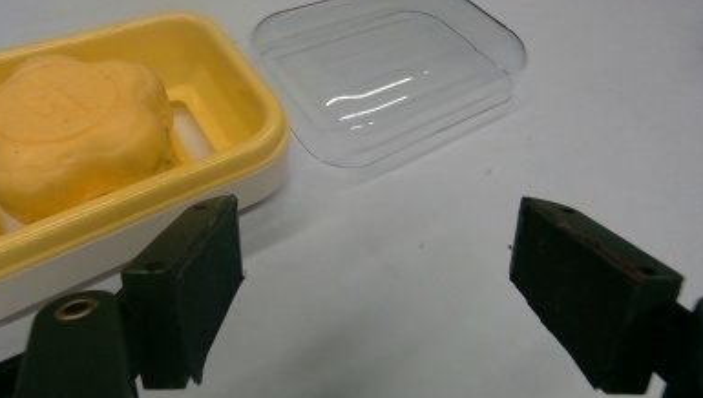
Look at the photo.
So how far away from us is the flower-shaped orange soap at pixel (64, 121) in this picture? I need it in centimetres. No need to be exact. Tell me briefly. About 11 centimeters.
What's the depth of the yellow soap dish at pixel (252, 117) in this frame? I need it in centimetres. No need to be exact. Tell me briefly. I'd say 15 centimeters.
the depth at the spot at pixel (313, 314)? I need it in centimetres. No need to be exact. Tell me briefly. It's about 14 centimeters away.
